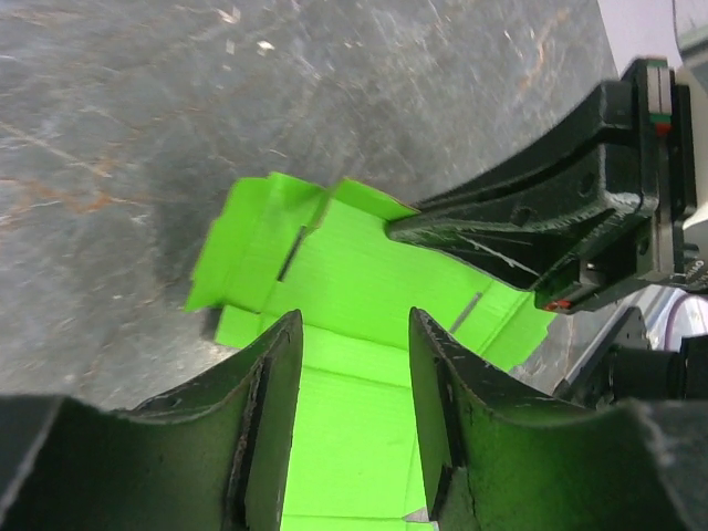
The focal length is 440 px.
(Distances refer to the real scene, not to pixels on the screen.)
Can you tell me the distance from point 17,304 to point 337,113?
204 millimetres

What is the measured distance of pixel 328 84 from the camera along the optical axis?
0.283 meters

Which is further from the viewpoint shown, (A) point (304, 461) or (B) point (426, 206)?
(A) point (304, 461)

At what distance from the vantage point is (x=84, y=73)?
0.201 metres

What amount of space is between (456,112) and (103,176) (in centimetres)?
26.7

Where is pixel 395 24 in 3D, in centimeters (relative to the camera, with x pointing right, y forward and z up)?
(2.6, 32.4, 18.2)

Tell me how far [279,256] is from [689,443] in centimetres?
20.8

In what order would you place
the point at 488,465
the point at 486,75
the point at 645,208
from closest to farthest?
the point at 488,465 → the point at 645,208 → the point at 486,75

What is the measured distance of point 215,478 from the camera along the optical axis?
0.207 ft

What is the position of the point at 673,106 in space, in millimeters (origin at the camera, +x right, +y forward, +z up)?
(106, 146, 54)

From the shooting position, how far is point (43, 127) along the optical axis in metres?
0.190

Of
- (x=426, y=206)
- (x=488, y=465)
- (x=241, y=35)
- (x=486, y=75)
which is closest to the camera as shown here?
(x=488, y=465)

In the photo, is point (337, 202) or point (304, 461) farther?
point (304, 461)

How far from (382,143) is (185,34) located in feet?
0.454

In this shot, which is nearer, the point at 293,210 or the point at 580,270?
the point at 580,270

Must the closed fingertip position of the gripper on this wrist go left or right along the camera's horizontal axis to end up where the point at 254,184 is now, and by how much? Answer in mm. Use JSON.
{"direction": "left", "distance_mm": 45}

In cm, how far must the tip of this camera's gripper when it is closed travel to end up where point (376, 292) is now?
10.9

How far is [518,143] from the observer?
1.338 ft

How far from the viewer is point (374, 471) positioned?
0.910ft

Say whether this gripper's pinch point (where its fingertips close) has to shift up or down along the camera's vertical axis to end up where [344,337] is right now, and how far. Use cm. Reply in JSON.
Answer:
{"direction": "down", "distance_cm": 2.4}

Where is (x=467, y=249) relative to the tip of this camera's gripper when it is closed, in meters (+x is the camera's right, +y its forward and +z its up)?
(0.058, 0.078, 0.028)

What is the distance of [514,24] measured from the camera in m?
0.422

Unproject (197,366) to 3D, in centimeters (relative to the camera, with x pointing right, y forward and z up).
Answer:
(-8.3, 22.0, -5.1)

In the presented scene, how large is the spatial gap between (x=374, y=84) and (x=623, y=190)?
8.43 inches

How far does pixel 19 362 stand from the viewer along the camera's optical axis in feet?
0.585

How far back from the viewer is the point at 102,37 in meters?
0.206

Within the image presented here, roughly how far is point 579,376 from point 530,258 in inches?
11.42
